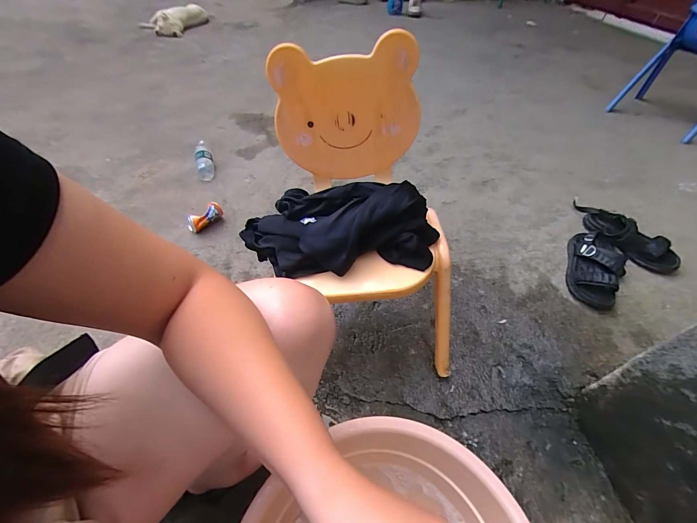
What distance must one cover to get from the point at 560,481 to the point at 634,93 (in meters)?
1.535

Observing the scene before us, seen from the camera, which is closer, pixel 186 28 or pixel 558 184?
pixel 558 184

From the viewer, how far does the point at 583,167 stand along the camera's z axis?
1.016 m

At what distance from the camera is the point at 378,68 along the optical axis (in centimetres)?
53.4

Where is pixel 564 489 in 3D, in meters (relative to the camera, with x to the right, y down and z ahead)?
(0.409, 0.432, 0.606)

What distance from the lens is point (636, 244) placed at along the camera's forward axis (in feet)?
2.632

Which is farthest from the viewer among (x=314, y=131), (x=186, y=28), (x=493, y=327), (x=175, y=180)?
(x=186, y=28)

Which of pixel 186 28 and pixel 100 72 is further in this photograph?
pixel 186 28

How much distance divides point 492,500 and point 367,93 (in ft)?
2.260

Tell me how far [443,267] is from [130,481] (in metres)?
0.515

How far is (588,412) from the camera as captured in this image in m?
0.630

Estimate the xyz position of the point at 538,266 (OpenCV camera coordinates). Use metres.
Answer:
(0.498, 0.014, 0.840)

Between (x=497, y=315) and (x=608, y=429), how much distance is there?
287 millimetres

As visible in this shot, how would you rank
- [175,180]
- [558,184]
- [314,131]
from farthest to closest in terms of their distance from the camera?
[175,180] > [558,184] > [314,131]

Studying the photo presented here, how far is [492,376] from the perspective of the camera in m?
0.720

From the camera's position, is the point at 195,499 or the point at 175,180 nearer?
the point at 195,499

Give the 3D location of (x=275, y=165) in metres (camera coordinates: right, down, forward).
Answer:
(-0.276, -0.365, 1.212)

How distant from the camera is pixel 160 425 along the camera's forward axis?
0.318 meters

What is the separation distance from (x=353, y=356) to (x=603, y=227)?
0.733m

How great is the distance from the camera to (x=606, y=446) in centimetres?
60.5

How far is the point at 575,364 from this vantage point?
2.237 ft

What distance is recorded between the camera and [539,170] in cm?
101.7

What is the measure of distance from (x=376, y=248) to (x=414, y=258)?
6.8 cm
